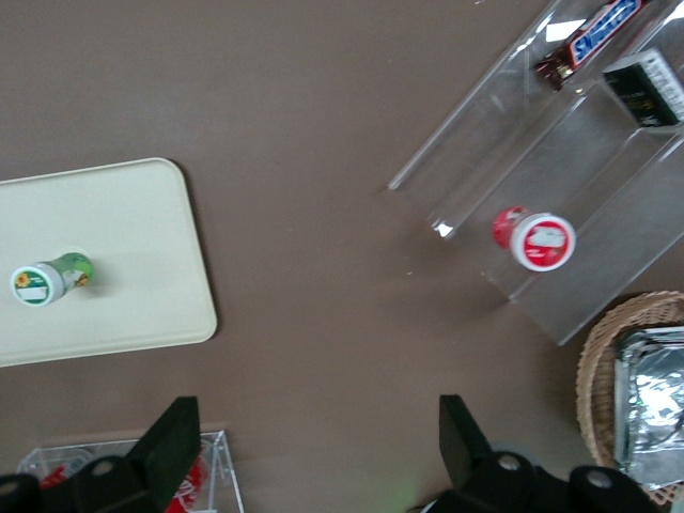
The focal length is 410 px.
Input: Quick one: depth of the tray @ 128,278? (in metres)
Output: Depth: 0.591 m.
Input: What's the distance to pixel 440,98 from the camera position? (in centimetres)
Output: It's 52.1 cm away.
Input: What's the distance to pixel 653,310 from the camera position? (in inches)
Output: 22.0 in, roughly.
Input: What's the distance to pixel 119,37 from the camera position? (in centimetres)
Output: The camera is 51.6 cm from pixel 119,37.
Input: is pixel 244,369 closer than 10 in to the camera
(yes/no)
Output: No.
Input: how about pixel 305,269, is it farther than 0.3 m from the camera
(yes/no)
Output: Yes.
